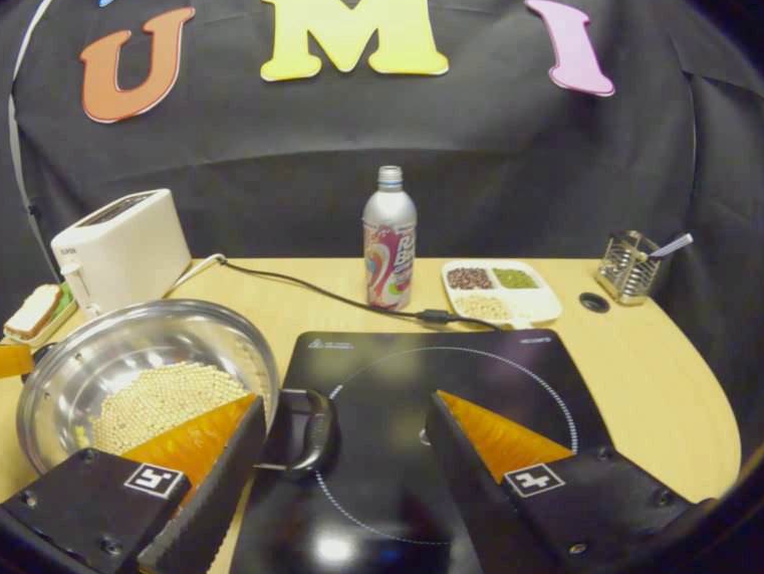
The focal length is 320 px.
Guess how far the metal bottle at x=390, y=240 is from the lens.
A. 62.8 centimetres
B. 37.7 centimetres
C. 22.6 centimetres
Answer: B. 37.7 centimetres
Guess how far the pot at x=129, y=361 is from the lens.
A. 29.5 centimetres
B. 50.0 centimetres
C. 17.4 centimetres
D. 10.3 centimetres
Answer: A. 29.5 centimetres
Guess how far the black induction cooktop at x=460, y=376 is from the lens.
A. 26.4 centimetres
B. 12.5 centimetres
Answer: A. 26.4 centimetres
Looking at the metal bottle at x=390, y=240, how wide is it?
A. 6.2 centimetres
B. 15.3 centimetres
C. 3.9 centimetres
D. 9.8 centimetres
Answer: A. 6.2 centimetres
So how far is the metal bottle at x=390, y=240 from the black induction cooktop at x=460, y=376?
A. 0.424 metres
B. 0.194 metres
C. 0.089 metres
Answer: B. 0.194 metres
